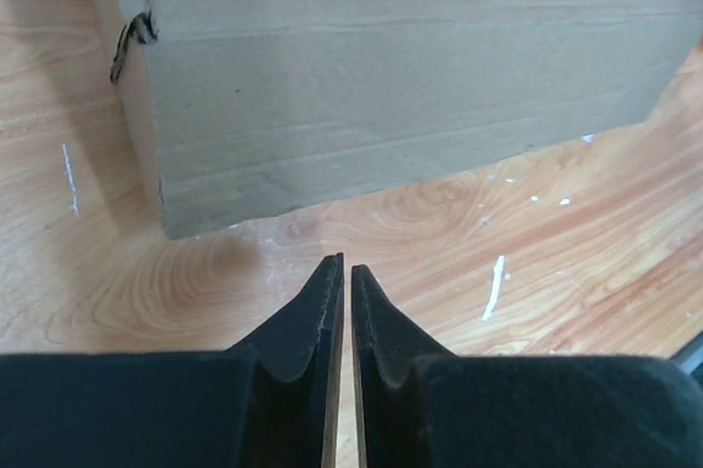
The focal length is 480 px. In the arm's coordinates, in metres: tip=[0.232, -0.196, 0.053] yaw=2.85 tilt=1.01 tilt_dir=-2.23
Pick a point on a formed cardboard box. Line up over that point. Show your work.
Formed cardboard box: at (306, 57)
Going straight down, the gripper lands at: (289, 259)
Error right in the picture ≈ -0.023 m (as if seen from straight overhead; perspective puts the point's pixel right of the landing spot)
Error up in the picture ≈ 0.058 m
Picture right, in the arm's axes = (cos(yaw), sin(yaw)) = (cos(2.85), sin(2.85)) = (-0.958, 0.287)
Picture up, in the arm's axes = (-sin(yaw), cos(yaw)) = (-0.287, -0.958)
Move = error right · picture right + error up · picture up = -0.023 · (-0.958, 0.287) + 0.058 · (-0.287, -0.958) = (0.005, -0.062) m
Goal = tip + move = (0.232, -0.196) + (0.005, -0.062) = (0.237, -0.258) m
Distance to move = √(0.005² + (-0.062)²) = 0.062 m
Lined up to begin with (within 0.02 m)? 0.062 ≥ 0.02, so no
